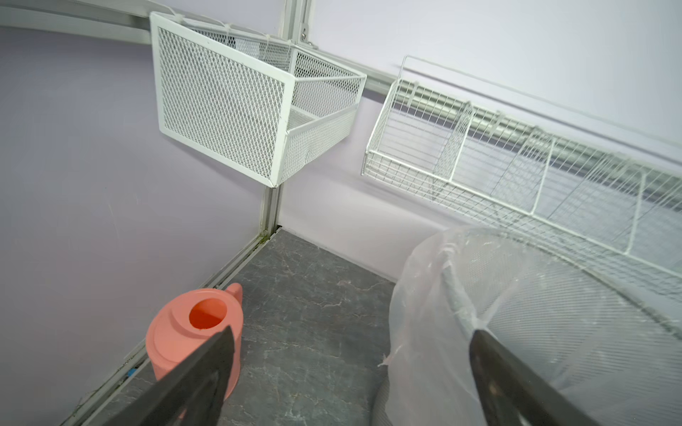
The point at (75, 349) sits 28.1cm from the camera.
The distance from the camera to the point at (177, 157) is 32.4cm.
Between the point at (401, 219) and the point at (210, 390), the more distant from the lens is the point at (401, 219).
Depth comparison of the point at (194, 244) and the point at (168, 198): the farther is the point at (194, 244).
The distance from the camera to the point at (478, 307) comes out to 34.9cm.
